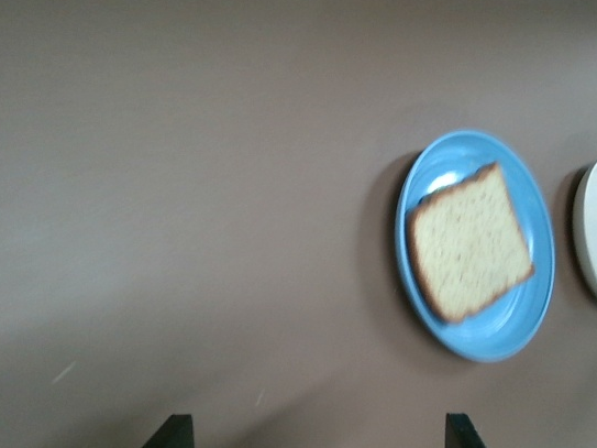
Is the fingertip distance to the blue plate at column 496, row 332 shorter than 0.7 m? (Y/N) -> Y.
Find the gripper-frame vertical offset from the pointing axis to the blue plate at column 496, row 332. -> Down: 0.025 m.
